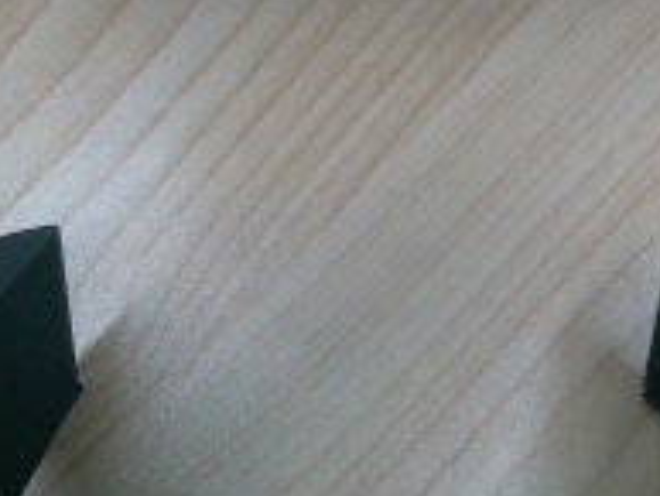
1. Compare the depth of the point at <589, 183> and the point at <295, 446>; which is closer to the camera? Reply in plain English.
The point at <295, 446> is closest.
2. Estimate the real-world distance between the point at <562, 94> and the point at <200, 299>. Answer in metres. Reply in plain English.
0.069 meters
3. Depth reading at the point at <312, 176> in metres? Reply in plain English.
0.116 meters or so.
